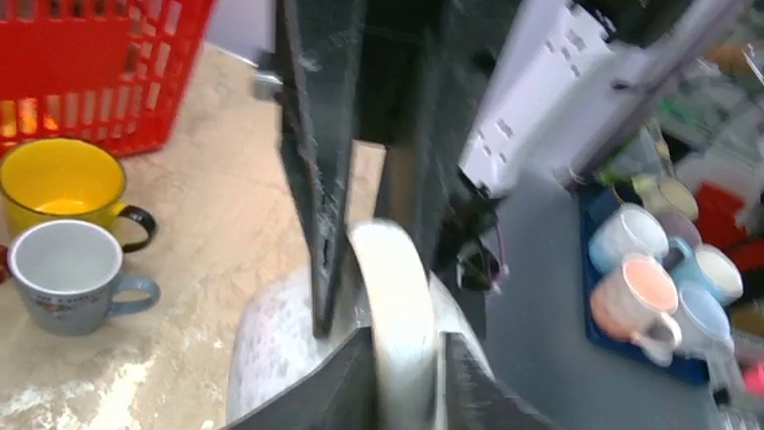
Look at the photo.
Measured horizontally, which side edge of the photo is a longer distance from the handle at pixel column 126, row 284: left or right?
right
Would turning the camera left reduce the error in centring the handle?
yes
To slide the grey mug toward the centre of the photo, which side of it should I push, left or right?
left
